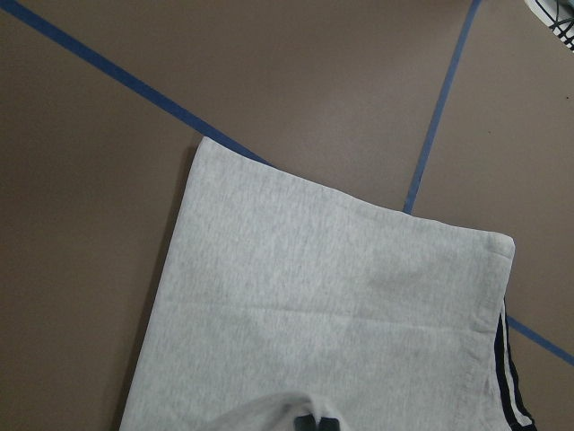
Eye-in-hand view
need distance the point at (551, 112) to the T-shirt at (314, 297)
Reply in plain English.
Roughly 42.3 centimetres in a straight line.

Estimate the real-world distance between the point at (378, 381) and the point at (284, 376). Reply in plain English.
Best guess: 9.0 centimetres.

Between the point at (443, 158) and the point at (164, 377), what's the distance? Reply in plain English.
Roughly 33.8 centimetres.

